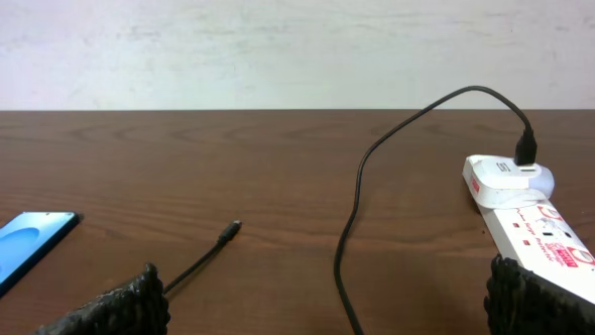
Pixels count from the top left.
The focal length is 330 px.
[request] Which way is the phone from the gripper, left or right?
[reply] left
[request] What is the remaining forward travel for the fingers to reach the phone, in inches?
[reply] 9
